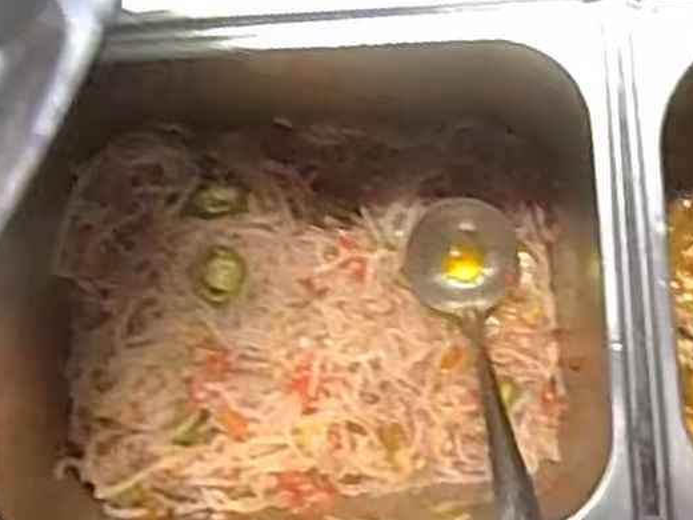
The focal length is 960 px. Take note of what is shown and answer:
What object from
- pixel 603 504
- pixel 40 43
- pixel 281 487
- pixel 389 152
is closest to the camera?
pixel 40 43

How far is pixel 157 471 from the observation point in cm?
55.2

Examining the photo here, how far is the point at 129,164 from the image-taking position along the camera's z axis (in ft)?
1.913

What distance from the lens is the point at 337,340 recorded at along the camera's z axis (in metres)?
0.578

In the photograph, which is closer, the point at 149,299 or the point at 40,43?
the point at 40,43

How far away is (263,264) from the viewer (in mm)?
585

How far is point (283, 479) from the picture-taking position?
1.785 ft

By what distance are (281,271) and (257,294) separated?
0.021m

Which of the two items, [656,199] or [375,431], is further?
[375,431]

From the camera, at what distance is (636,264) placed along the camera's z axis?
0.453 metres

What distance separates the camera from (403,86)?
54.2cm

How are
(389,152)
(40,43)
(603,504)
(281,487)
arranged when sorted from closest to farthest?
(40,43) < (603,504) < (281,487) < (389,152)

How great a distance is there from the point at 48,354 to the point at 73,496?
0.078 meters

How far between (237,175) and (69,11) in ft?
0.739

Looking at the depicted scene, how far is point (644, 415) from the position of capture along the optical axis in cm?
44.7

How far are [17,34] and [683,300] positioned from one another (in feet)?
1.273

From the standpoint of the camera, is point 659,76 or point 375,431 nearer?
point 659,76

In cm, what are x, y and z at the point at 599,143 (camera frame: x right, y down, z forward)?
(12.3, -5.7, 45.8)

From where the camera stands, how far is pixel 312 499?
1.743 feet

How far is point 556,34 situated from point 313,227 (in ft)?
0.673

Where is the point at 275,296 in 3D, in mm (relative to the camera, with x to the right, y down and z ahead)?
(-42, 22, 585)

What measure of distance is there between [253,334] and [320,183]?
0.340 feet

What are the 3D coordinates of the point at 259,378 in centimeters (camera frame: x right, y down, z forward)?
(-4.9, 6.8, 56.4)
